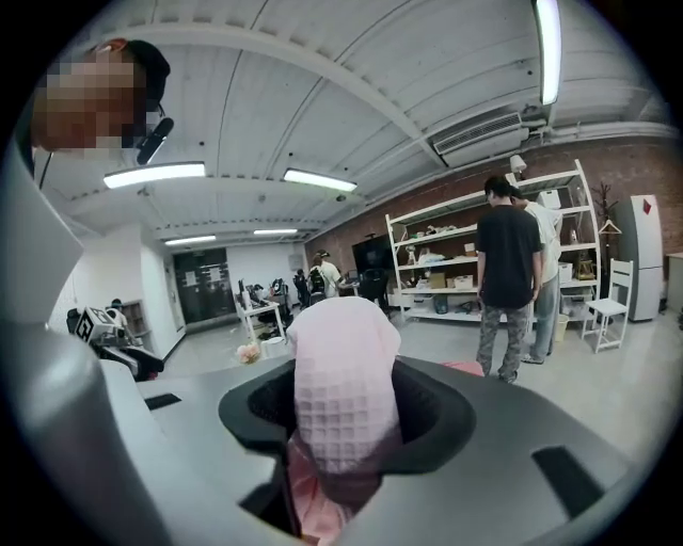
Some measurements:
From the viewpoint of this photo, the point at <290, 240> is twenty feet away.
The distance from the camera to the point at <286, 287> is eleven feet.
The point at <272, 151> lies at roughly six feet from the camera.
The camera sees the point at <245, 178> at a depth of seven feet.
